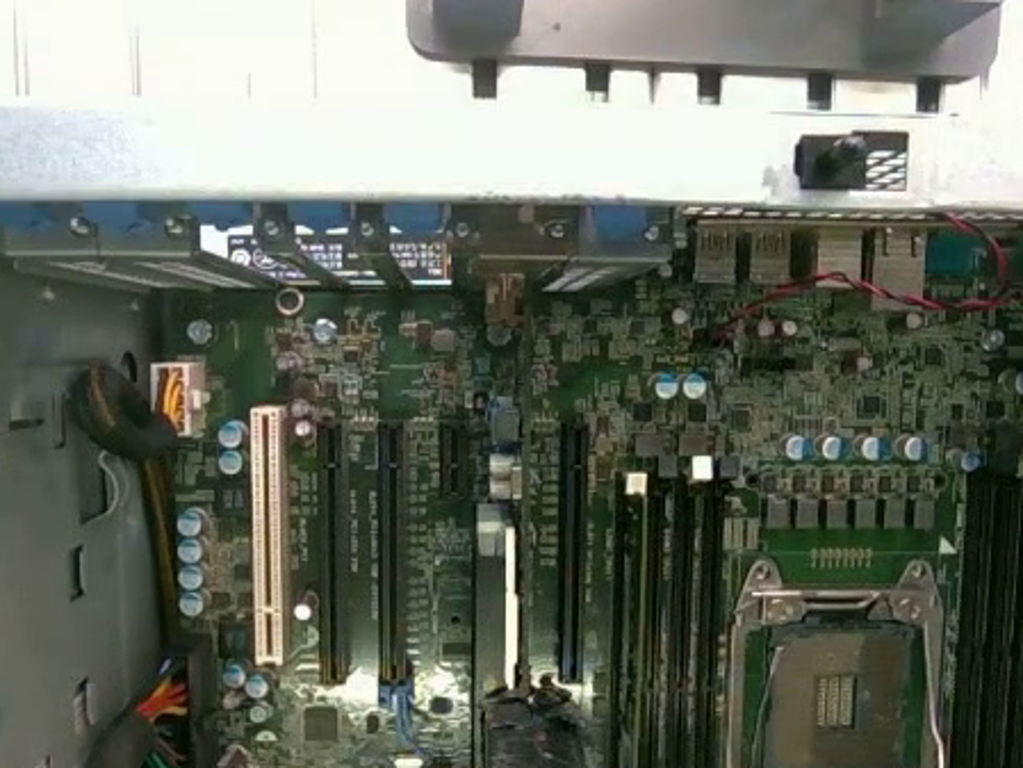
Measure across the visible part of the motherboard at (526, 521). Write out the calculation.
Actual span ≈ 28.1 cm
Opposite edges: (179, 506), (989, 543)
Apparent span = √((989 - 179)² + (543 - 506)²) = 811 px
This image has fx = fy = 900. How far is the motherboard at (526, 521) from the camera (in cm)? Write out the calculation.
Distance from the camera = focal length · actual span / apparent span = 900 · 28.1 / 811 = 31.2 cm
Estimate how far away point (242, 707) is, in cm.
30.9
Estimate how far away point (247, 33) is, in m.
0.31
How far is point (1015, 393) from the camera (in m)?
0.31
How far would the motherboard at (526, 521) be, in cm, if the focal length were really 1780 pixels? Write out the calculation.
Distance from the camera = focal length · actual span / apparent span = 1780 · 28.1 / 811 = 61.7 cm
